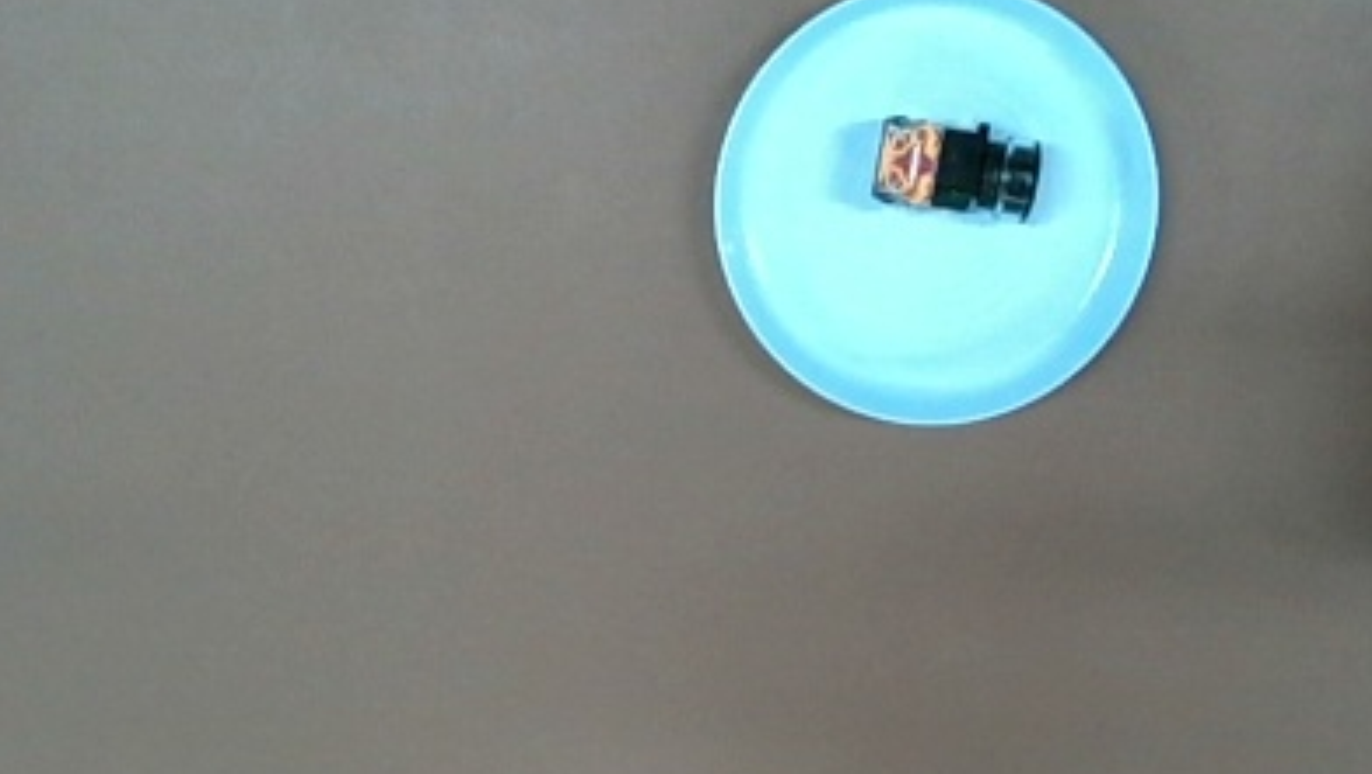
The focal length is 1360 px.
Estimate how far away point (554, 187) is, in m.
0.594
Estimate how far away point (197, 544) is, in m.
0.637
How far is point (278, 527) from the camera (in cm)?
63.3
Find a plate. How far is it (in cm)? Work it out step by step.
Location: (922, 320)
Opposite edges: (715, 203), (1156, 203)
Span in the image = 1156 - 715 = 441 px
Actual span ≈ 18.6 cm
Depth = focal length * actual span / span in the image = 1360 * 18.6 / 441 = 57.4 cm
